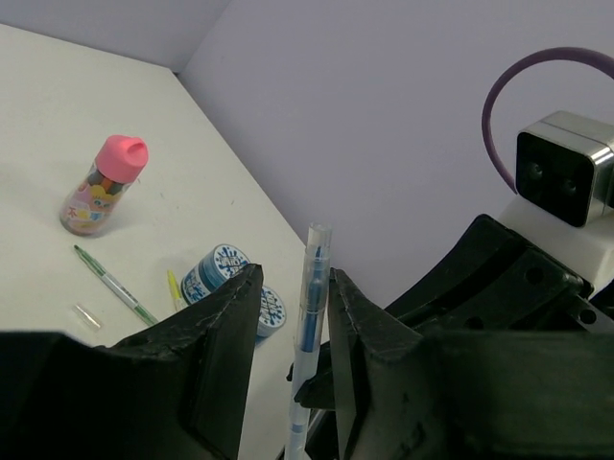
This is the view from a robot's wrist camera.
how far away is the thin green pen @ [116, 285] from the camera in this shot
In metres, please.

0.407 m

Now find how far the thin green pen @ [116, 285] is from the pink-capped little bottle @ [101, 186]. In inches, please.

4.2 in

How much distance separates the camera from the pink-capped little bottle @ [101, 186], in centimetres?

37.8 cm

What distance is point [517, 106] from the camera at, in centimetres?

61.6 cm

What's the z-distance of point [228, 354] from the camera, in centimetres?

9.3 cm

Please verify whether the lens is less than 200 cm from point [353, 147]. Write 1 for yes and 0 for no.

1

